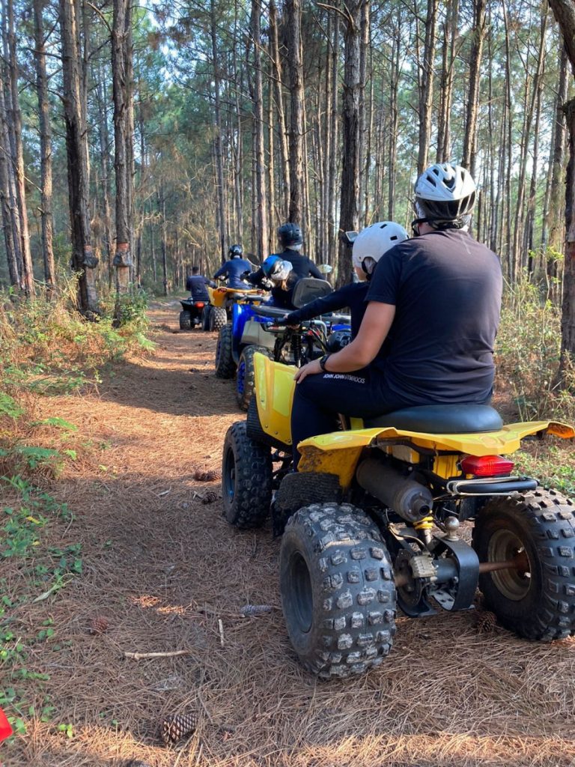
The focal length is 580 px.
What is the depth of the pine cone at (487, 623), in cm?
251.2
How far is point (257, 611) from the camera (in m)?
2.711
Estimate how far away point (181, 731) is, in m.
1.941
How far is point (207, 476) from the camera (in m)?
4.418
